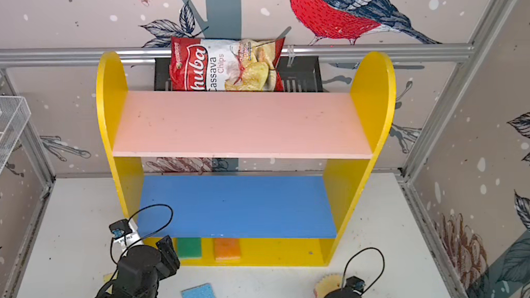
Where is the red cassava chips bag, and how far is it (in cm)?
(198, 65), 88.4 cm
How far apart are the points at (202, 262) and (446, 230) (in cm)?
71.0
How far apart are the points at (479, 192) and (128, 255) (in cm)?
87.1
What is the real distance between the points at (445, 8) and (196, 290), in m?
0.898
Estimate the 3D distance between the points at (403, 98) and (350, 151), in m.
0.502
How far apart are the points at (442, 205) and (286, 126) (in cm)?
67.1
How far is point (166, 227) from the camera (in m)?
0.602
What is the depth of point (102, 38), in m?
0.936
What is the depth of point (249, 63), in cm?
87.6
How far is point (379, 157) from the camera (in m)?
0.707
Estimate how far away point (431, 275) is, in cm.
100.8
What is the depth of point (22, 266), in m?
1.079
